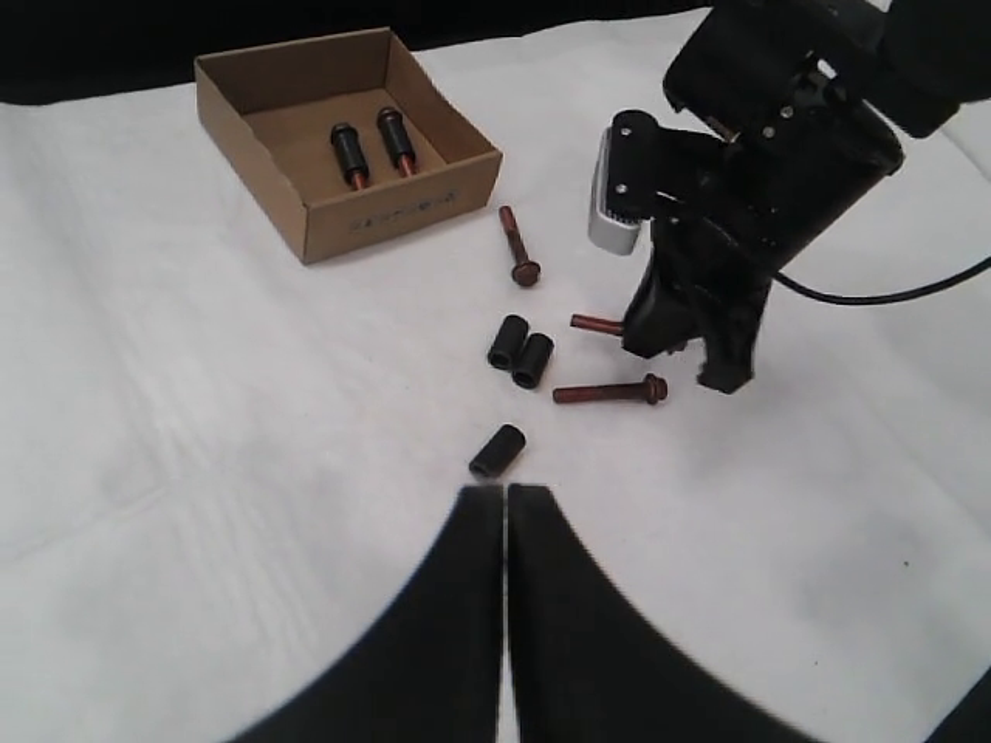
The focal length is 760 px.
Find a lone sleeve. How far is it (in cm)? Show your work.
Location: (496, 449)
Edges: (478, 477), (519, 429)
Size in pixels = √((519 - 478)² + (477 - 429)²) = 63 px
True size ≈ 3.7 cm
Distance from the camera = focal length · true size / size in pixels = 760 · 3.7 / 63 = 44.6 cm
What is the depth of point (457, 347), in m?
0.489
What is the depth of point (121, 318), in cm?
44.1
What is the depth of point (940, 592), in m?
0.471
